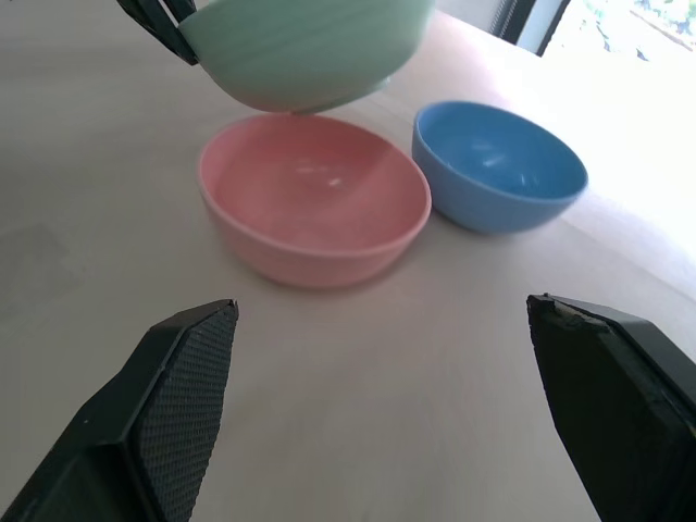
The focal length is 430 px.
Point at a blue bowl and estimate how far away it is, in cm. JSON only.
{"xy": [501, 166], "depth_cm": 34.7}
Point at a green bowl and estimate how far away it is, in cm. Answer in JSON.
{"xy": [306, 50], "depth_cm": 18.7}
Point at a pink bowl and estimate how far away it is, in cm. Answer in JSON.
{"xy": [312, 201], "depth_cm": 28.6}
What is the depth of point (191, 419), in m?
0.073
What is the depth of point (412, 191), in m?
0.271
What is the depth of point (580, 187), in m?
0.297
